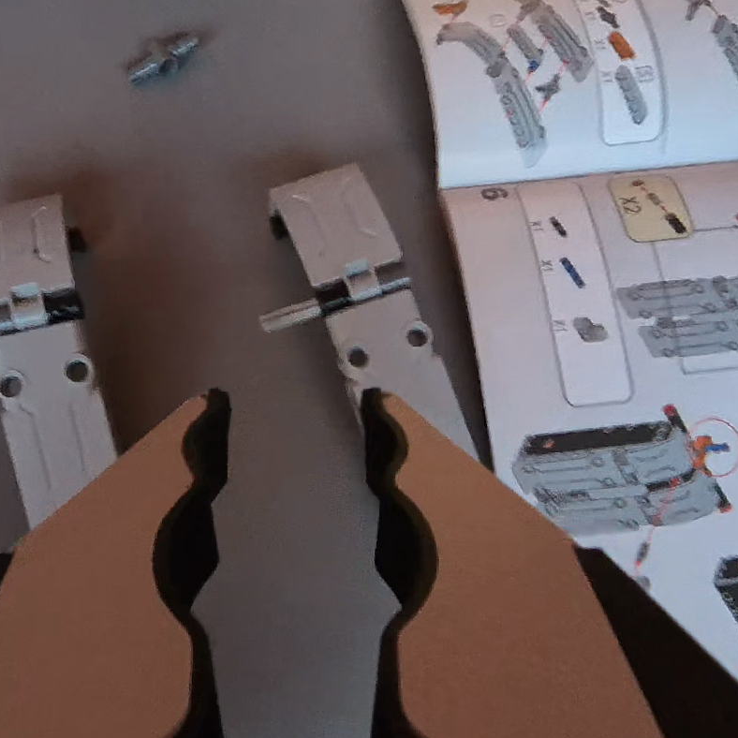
Q1. Which is closer: point (158, 536), point (210, 93)? Format: JSON
A1. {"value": "point (158, 536)"}

Q2. Which is closer: point (489, 674), point (375, 649)? Format: JSON
A2. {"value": "point (489, 674)"}

Q3. Report the depth value at point (533, 70). Measure in m. Format: JSON
A3. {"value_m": 0.234}

Q4. What is the distance between the camera and point (363, 110)? Measure in m. Format: JSON
A4. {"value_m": 0.246}

Q5. How far is point (375, 649) to point (210, 93)? Measure in m. Format: JSON
A5. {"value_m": 0.174}

